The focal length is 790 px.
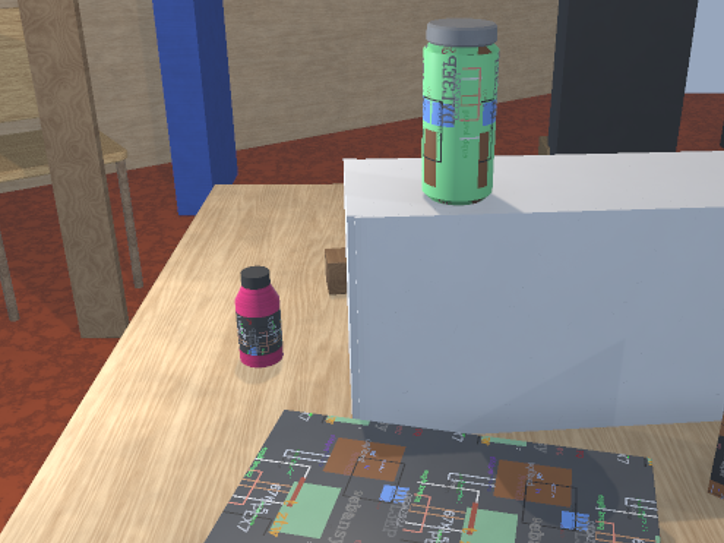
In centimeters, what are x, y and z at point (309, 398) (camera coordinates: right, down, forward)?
(-5.1, 12.7, 79.7)

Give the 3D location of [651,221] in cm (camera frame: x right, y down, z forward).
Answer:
(24.3, -4.2, 65.1)

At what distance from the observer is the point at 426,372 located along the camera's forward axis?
705 mm

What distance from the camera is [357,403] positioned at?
72.0cm

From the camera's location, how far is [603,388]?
721 mm

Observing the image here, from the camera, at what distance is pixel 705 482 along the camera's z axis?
0.67 metres

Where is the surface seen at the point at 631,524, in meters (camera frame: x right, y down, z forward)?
(0.189, 0.178, 0.549)

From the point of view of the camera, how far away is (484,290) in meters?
0.67

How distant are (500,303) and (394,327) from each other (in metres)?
0.09

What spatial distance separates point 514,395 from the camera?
720 mm

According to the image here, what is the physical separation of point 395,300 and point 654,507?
0.26m

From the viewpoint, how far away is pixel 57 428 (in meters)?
1.96

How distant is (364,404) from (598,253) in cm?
24.6

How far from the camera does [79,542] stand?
631 millimetres

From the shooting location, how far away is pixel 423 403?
0.72 metres

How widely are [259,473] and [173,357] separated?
0.30 meters
